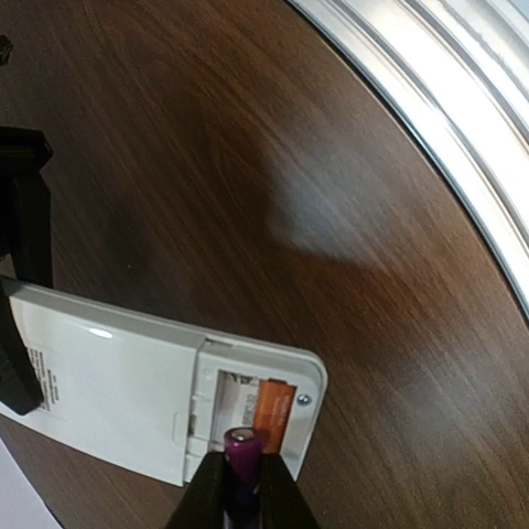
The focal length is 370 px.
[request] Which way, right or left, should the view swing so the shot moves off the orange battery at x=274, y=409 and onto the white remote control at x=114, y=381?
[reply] left
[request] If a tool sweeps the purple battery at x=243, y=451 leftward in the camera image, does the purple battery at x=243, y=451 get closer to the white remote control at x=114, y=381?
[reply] yes
